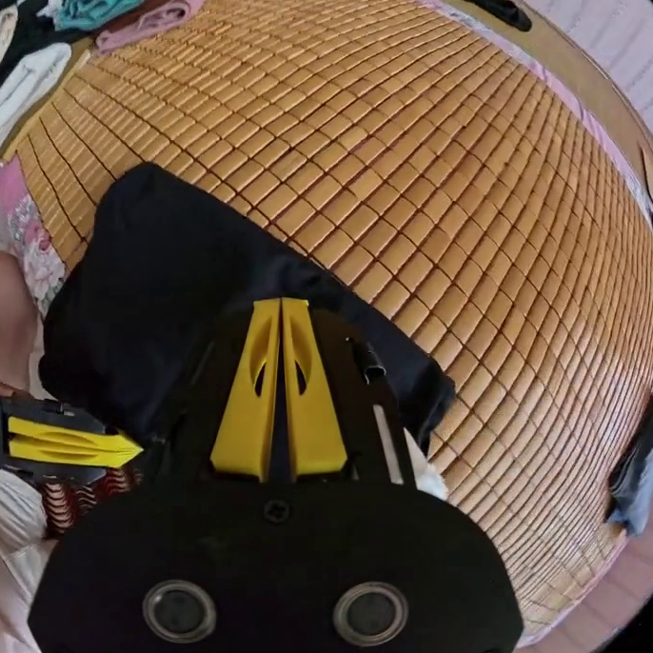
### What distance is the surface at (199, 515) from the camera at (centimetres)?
About 4.3 centimetres

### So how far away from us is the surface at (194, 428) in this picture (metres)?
About 0.063 metres

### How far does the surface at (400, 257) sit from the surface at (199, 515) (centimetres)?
About 26.8 centimetres

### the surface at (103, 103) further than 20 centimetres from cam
Yes

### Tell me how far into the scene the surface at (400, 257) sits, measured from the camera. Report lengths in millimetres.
About 267 millimetres

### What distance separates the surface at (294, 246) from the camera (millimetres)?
About 258 millimetres

